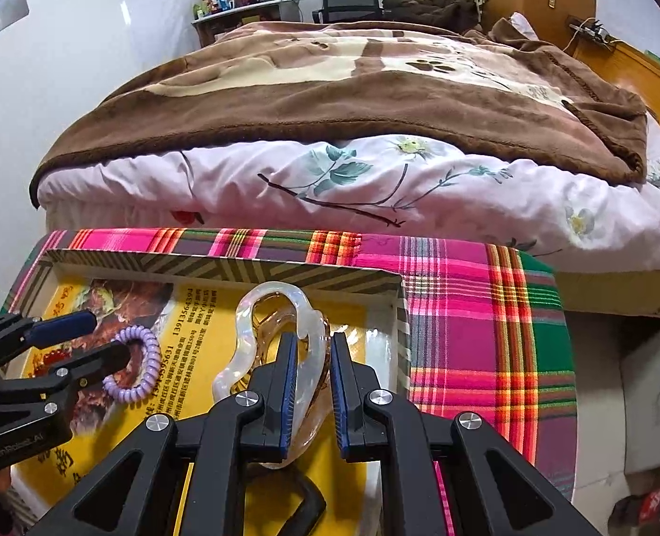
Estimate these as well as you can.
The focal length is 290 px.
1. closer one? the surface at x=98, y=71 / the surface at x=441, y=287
surface at x=441, y=287
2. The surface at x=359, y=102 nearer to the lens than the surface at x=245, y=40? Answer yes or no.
yes
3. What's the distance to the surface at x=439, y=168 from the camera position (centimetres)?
32.7
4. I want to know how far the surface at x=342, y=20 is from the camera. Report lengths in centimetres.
160.6
